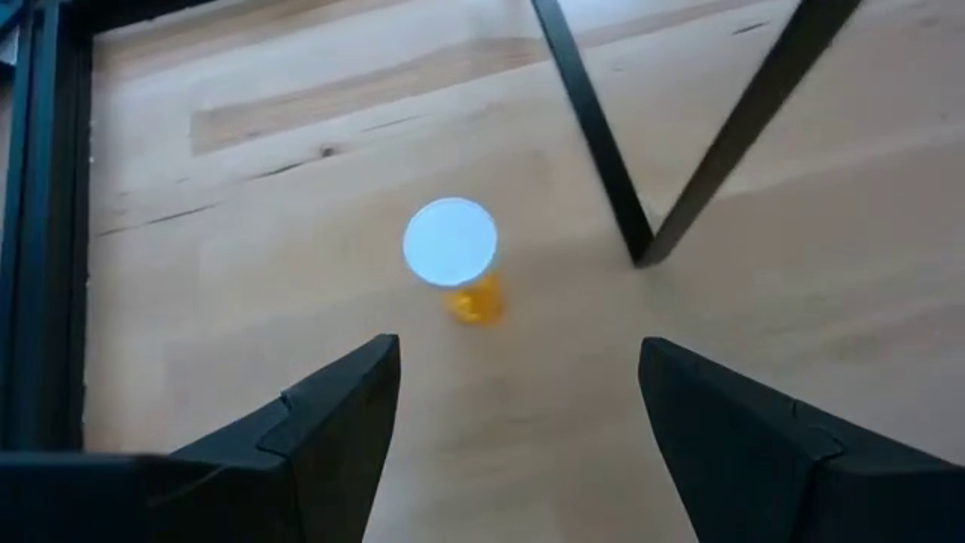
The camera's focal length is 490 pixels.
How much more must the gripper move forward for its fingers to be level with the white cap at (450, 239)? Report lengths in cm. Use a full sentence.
For the fingertips to be even with the white cap at (450, 239), the arm must advance 3.8 cm.
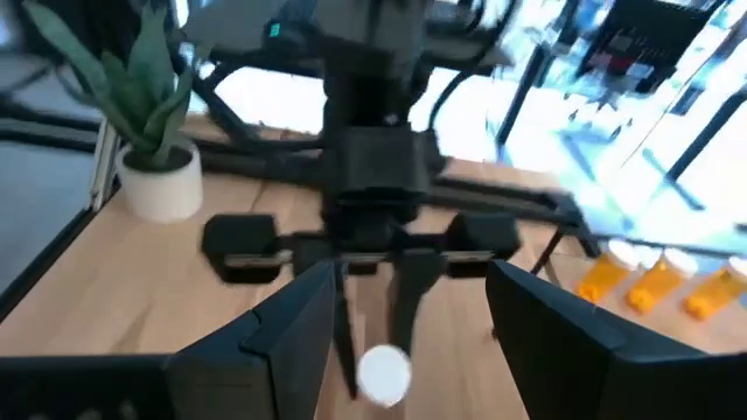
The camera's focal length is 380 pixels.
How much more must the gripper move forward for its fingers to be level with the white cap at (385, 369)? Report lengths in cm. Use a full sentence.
For the fingertips to be even with the white cap at (385, 369), the arm must advance 5.0 cm.
